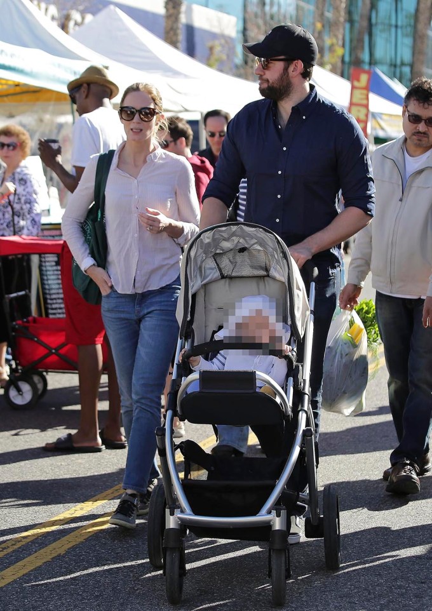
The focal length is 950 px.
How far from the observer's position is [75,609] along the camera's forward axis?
384cm

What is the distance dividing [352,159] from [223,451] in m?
1.53

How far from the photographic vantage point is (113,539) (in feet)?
15.4

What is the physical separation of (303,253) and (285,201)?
1.27 ft

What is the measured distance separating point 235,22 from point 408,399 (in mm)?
37931

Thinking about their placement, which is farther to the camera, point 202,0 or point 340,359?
point 202,0

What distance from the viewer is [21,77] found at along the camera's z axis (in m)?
9.19

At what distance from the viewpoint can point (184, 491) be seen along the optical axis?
12.8 ft

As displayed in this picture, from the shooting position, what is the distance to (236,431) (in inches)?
185

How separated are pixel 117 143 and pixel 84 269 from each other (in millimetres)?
1905

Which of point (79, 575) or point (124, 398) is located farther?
point (124, 398)

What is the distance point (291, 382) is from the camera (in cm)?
402

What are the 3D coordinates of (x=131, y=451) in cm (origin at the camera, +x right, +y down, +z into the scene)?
(-43, 74, 481)

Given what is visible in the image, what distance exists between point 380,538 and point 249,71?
33.9 meters

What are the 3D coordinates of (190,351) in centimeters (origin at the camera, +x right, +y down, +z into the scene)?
(-11, 20, 412)

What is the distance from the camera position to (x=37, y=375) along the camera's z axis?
7.60 m

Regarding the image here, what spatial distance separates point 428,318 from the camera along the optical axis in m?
5.08

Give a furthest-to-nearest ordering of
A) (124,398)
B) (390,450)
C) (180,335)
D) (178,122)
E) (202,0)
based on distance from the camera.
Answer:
(202,0) > (178,122) > (390,450) > (124,398) > (180,335)

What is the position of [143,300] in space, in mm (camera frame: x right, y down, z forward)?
(-383, -25, 5043)

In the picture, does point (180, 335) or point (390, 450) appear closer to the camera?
point (180, 335)

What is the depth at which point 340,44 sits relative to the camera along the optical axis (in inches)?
1337

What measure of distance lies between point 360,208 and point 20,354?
12.4 feet

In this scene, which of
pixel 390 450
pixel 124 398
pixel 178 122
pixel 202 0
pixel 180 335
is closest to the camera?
pixel 180 335
